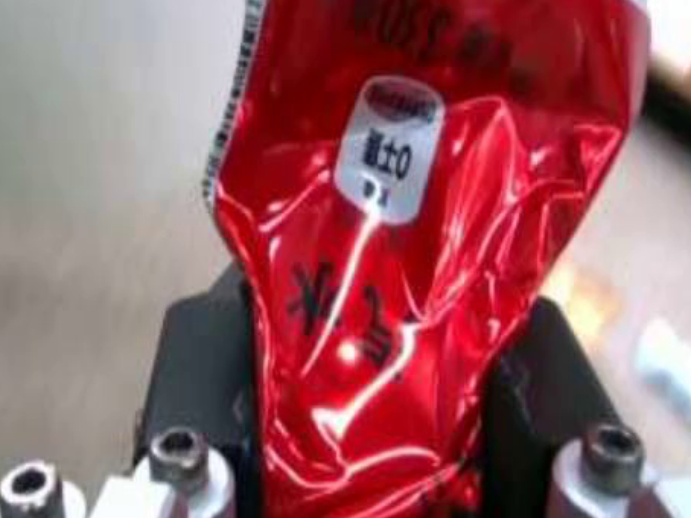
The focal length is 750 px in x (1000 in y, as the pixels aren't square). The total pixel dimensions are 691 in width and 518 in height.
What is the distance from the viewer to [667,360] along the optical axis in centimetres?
90.8

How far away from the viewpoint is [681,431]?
33.02 inches

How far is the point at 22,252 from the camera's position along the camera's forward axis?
1.920ft

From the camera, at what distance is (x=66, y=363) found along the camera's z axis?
52.2 cm

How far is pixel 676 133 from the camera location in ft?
6.610

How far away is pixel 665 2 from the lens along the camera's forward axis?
1832 mm

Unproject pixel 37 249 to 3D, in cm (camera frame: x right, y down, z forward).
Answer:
(-25.6, -0.7, 59.6)

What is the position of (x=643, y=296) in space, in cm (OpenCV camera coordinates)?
(41.7, 4.0, 108.3)

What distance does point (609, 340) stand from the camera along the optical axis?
3.046ft

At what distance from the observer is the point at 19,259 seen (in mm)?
578
